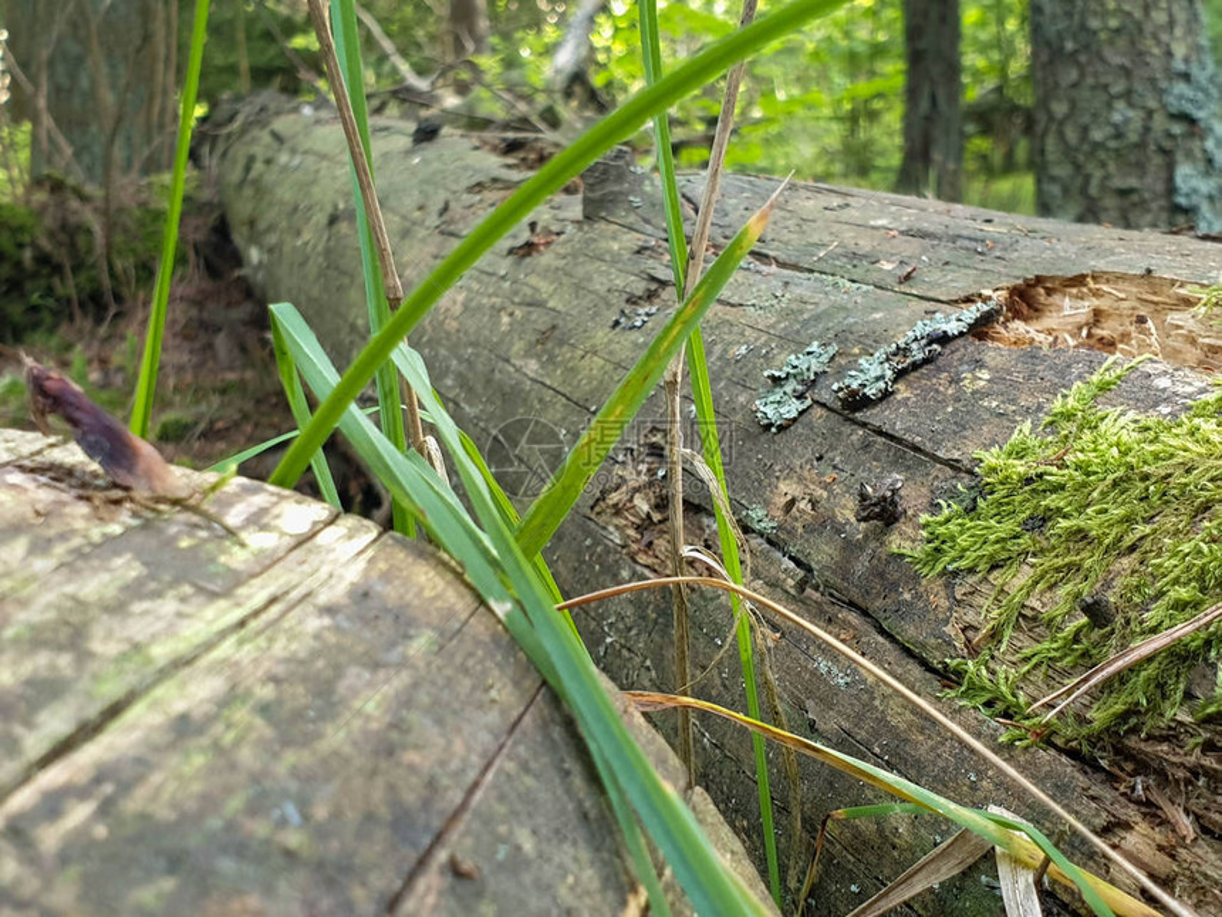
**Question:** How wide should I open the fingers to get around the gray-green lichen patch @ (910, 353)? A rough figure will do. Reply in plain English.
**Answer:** Edge to edge, the gray-green lichen patch @ (910, 353) spans 13 millimeters.

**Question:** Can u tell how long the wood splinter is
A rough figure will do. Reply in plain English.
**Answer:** Physically, the wood splinter is about 67 millimeters in length.

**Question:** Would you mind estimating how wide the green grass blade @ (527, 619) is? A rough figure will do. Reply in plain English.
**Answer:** To grasp the green grass blade @ (527, 619), the gripper must open about 12 millimeters.

